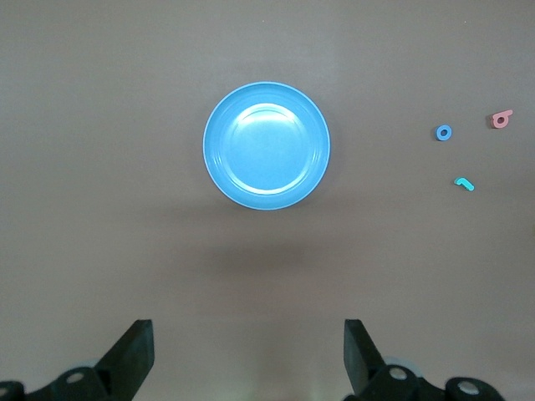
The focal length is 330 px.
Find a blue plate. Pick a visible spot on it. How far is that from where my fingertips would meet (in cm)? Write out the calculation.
Where the fingertips would meet: pixel (249, 326), depth ≈ 16.4 cm
Blue plate: pixel (266, 146), depth ≈ 52.1 cm
Forward = object depth − fingertip depth = 52.1 − 16.4 = 35.7 cm
Right of the fingertips ≈ 0.4 cm
Down from the fingertips ≈ -15.5 cm
Total distance = √(forward² + right² + down²) = √(35.7² + 0.4² + (-15.5)²) = 38.9 cm
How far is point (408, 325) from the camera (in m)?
0.603
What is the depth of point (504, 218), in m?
0.564
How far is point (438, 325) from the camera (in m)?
0.605
